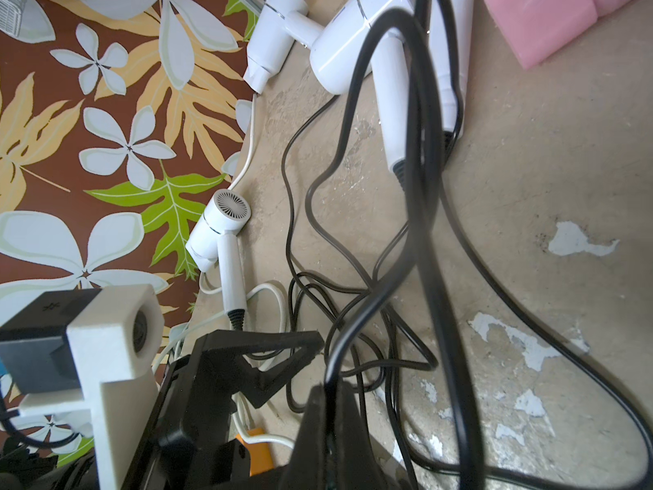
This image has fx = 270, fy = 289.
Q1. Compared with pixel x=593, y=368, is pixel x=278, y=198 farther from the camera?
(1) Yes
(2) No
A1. (1)

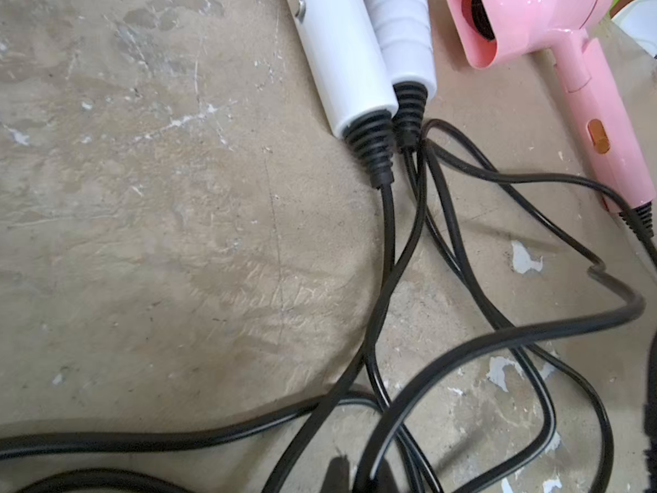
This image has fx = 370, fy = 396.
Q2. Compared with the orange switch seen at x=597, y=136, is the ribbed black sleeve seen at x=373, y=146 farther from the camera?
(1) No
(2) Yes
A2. (1)

